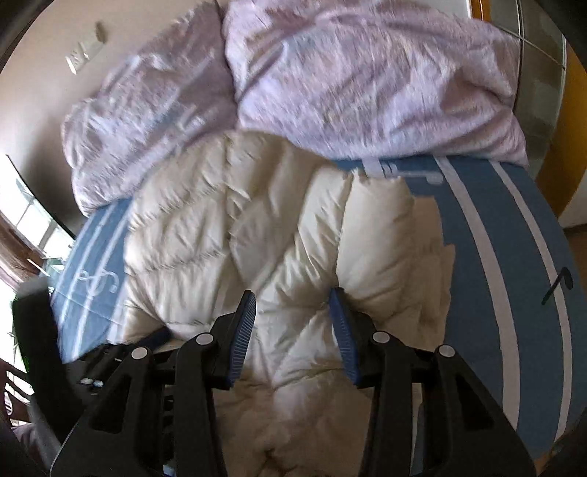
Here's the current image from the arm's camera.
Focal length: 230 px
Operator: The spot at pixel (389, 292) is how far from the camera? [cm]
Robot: ~9.7 centimeters
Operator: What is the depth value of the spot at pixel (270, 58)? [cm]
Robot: ~27.2 centimeters
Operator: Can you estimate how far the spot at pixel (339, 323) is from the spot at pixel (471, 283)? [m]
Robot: ~0.202 meters
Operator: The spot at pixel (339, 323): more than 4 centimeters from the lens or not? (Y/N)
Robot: Y
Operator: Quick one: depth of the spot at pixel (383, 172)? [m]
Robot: ~0.308 meters
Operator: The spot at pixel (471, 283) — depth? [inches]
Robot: ~7.3 inches
